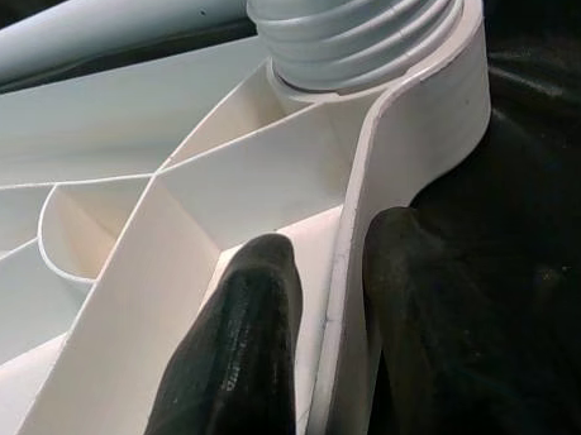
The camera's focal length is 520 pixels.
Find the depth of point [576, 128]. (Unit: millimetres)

127 millimetres

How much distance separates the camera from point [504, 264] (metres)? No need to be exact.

0.11 metres

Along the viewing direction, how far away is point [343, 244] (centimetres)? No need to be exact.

9 centimetres

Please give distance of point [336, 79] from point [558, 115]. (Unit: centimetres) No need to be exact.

6 centimetres

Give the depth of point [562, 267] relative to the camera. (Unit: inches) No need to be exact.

4 inches

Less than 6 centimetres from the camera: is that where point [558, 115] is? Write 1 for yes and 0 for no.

0

